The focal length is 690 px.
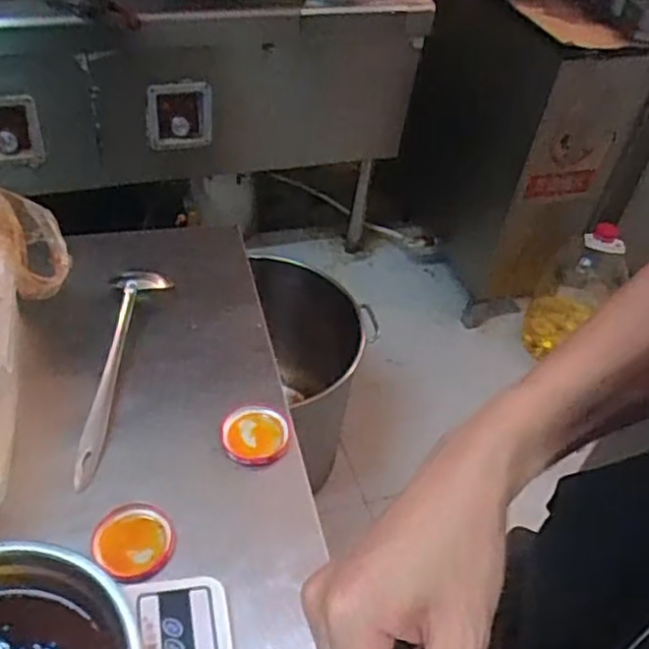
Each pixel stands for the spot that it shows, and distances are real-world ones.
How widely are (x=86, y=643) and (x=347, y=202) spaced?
2.03 m

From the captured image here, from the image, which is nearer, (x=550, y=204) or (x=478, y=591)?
(x=478, y=591)

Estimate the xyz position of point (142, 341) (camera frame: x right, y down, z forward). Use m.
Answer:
(-0.190, 0.018, 0.718)

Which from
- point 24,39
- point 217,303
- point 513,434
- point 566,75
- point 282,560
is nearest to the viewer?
point 513,434

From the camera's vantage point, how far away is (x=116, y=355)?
2.282 feet

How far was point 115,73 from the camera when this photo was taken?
137.4 centimetres

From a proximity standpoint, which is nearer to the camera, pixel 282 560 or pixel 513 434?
pixel 513 434

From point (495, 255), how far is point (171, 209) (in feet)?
2.88

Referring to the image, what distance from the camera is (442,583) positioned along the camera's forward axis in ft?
0.89

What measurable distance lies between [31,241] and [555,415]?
1.752 feet

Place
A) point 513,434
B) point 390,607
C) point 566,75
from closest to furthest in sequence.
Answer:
point 390,607
point 513,434
point 566,75

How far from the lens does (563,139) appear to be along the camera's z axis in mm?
1567

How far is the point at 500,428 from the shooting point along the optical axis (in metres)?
0.32

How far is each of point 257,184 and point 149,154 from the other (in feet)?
1.78

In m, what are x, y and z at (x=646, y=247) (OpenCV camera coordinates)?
(0.883, -0.212, 1.892)

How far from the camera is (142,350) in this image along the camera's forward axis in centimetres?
71.1

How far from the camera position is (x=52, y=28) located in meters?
1.25

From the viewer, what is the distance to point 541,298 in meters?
1.88

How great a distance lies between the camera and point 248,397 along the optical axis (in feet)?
2.27

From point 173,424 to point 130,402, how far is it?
0.158ft

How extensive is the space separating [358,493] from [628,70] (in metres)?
1.08

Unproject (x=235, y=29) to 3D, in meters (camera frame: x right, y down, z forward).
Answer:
(-0.177, -0.589, 1.374)

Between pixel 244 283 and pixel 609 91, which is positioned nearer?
pixel 244 283
